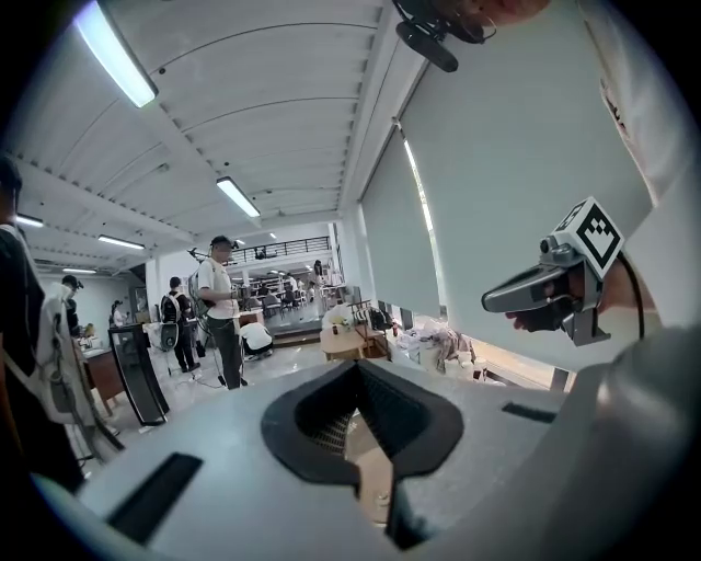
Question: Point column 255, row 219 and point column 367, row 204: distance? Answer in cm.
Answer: About 248.5 centimeters.

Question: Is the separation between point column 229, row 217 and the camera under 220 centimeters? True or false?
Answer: false

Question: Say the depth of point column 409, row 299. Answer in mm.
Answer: Its depth is about 1714 millimeters.

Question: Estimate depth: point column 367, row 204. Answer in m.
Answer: 2.550 meters from the camera.

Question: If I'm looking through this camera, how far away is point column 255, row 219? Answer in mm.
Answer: About 3248 millimeters from the camera.

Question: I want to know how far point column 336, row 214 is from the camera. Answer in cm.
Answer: 387.6 centimeters.

